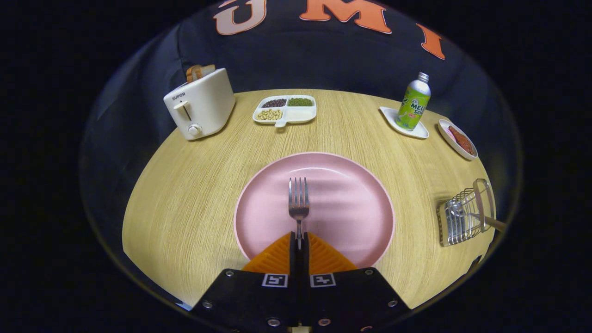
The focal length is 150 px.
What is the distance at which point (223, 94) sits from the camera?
0.297 metres

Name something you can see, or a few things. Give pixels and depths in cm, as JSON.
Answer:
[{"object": "pink plate", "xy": [351, 204], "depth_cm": 19.4}, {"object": "fork", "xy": [299, 199], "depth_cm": 19.0}]

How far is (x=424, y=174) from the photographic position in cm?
22.3

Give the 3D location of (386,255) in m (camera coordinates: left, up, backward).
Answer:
(-0.118, -0.128, -0.149)

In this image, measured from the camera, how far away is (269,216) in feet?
0.611

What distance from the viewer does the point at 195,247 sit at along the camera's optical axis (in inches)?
6.16

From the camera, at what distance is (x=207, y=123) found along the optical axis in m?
0.274

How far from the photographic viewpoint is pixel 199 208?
0.198m

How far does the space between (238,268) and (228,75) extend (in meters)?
0.816

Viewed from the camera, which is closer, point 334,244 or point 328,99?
point 334,244

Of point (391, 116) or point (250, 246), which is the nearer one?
point (250, 246)

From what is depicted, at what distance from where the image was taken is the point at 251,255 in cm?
13.9

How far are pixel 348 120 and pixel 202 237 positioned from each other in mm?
396

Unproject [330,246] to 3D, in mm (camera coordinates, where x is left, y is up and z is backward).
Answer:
(-26, -71, -110)

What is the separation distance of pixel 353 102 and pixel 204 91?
1.318 ft

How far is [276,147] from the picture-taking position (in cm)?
27.7

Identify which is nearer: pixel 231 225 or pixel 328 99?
pixel 231 225

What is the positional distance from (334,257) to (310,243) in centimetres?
2.8
